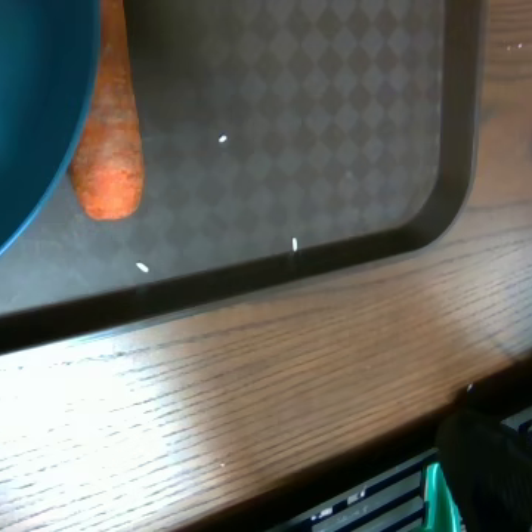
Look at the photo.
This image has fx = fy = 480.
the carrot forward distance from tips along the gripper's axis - 104 mm
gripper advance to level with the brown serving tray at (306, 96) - 178 mm
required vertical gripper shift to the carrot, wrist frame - up by 27 mm
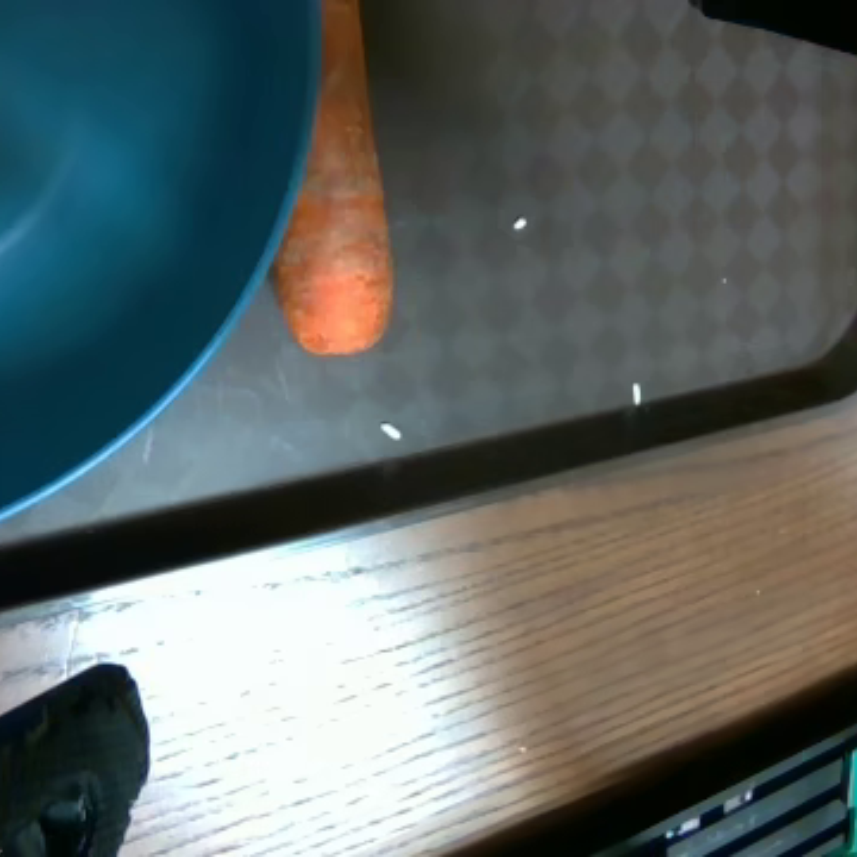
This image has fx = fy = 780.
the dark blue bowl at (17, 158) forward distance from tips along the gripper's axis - 109 mm
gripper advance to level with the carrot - 105 mm
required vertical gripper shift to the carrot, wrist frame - up by 32 mm
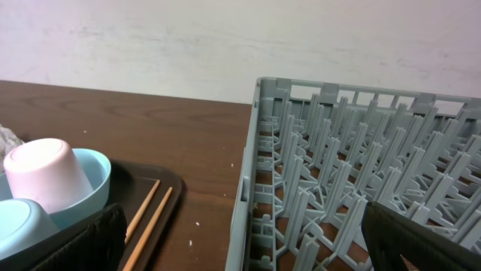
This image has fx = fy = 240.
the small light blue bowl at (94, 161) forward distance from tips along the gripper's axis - 209 mm
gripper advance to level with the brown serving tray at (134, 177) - 223 mm
